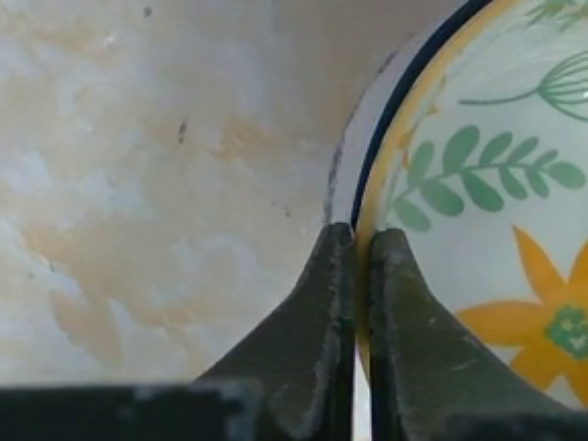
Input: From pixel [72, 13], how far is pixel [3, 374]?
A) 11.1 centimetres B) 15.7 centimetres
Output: A
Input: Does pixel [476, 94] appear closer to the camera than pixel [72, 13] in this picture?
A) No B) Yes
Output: B
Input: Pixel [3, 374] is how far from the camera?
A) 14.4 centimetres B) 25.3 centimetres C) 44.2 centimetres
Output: B
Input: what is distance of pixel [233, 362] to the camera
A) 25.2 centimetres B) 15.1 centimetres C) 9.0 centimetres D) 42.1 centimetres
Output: C
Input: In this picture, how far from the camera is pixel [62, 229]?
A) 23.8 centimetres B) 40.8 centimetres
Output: A
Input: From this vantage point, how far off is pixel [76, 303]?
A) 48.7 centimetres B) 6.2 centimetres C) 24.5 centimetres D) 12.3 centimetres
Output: C
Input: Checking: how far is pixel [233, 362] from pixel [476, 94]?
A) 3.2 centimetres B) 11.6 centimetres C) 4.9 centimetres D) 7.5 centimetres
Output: B
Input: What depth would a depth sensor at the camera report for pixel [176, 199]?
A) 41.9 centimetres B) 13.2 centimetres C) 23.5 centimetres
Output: C
